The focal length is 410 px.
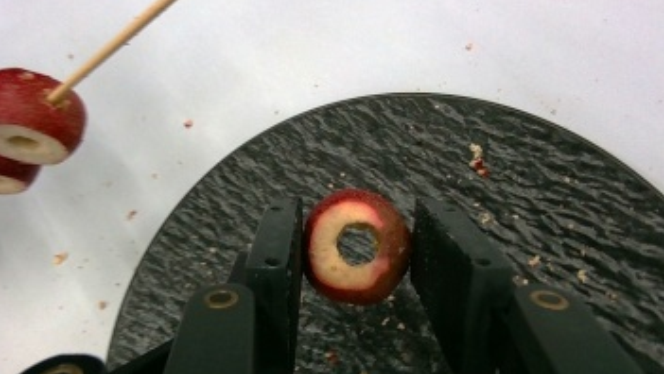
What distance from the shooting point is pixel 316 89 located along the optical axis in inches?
8.08

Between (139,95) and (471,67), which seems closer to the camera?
(471,67)

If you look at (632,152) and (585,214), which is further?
(632,152)

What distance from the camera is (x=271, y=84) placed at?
0.212 m

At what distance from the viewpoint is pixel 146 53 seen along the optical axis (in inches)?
9.43

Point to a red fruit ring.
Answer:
(330, 259)

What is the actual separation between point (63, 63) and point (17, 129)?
0.167 meters

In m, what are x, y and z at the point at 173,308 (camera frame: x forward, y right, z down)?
(0.159, -0.062, 0.048)

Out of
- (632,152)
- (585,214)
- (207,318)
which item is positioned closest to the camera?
(207,318)

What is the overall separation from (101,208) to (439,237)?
184mm

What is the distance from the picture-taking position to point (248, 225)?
0.168 metres

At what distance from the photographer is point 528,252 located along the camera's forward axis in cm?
14.6

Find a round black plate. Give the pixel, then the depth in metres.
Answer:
(538,186), 0.150 metres

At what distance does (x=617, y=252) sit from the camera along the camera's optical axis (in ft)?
0.449

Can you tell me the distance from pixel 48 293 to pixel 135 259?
0.156 feet

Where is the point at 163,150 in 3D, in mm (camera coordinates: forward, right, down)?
(210, -87, -19)

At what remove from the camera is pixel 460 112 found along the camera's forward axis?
16.1 cm

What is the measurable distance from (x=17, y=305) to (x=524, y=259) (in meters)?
0.227

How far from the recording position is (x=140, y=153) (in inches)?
8.36
